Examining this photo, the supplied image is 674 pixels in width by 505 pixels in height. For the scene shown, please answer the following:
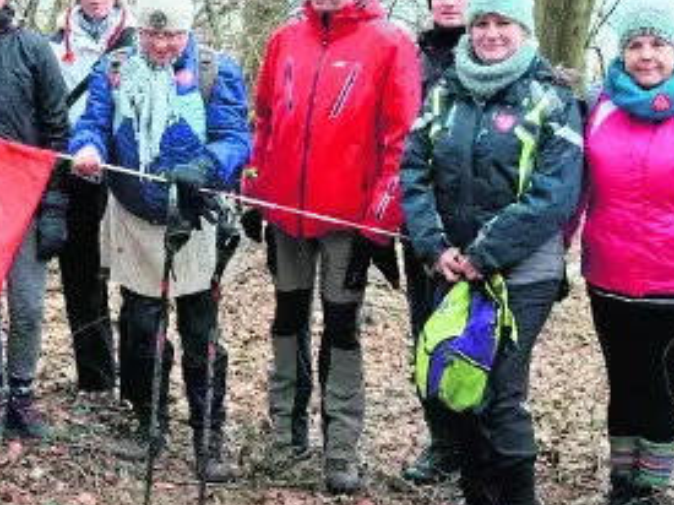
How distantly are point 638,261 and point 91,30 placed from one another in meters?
2.76

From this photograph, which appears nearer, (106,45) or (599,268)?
(599,268)

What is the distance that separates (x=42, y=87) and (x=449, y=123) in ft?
6.11

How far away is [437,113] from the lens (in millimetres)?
5255

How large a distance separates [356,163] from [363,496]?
4.91 feet

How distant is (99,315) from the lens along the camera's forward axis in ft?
22.3

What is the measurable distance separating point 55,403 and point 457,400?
2737 mm

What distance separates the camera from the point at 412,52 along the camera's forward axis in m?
5.75

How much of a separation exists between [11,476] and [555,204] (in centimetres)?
260

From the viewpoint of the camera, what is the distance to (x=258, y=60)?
1267 cm

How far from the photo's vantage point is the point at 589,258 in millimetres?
5394

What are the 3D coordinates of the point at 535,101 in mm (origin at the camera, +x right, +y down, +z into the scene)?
(743, -565, 5132)

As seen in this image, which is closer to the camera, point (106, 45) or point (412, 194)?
point (412, 194)

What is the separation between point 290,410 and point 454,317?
4.72 feet

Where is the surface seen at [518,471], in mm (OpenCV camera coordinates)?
(690, 835, 5281)

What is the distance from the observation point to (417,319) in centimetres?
620

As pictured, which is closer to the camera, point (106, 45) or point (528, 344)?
point (528, 344)

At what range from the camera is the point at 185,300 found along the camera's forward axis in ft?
19.7

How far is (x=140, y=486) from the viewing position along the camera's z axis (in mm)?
5971

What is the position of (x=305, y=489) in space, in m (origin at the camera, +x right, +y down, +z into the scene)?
(-0.14, 1.04, 6.09)

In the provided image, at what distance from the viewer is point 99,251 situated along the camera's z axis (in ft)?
21.3
